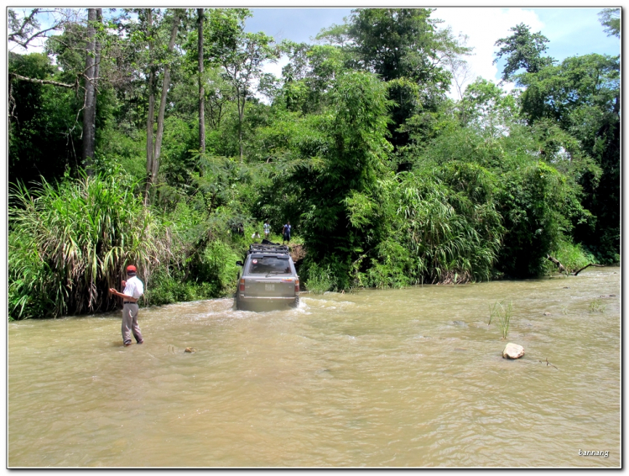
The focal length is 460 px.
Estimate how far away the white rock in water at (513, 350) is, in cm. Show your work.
Edge pixels: (502, 352), (524, 352)
Actual size ≈ 35.5 cm
Apparent size = 524 − 502 = 22 px
Distance = focal length × actual size ÷ apparent size = 460 × 35.5 ÷ 22 = 742.3 cm
